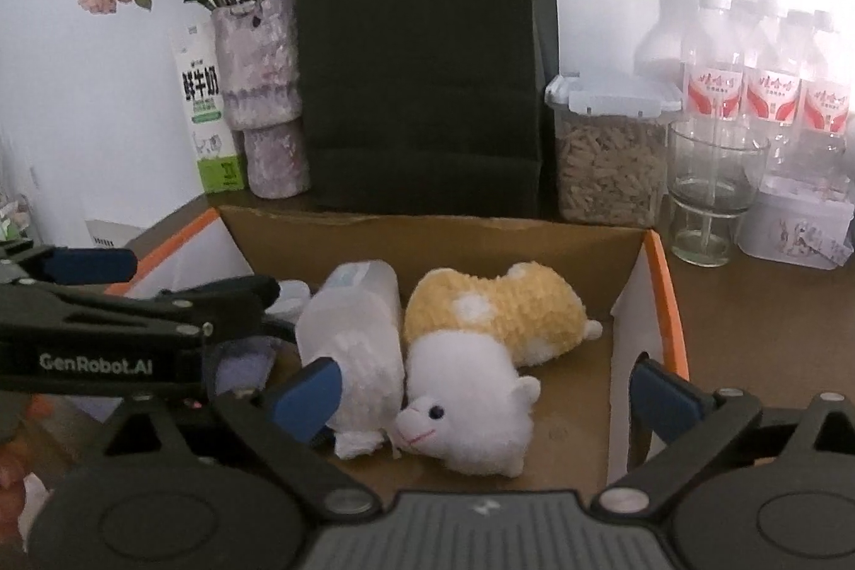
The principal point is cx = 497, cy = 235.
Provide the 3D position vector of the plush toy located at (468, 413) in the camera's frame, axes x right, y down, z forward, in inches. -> (-0.3, 2.7, 7.6)
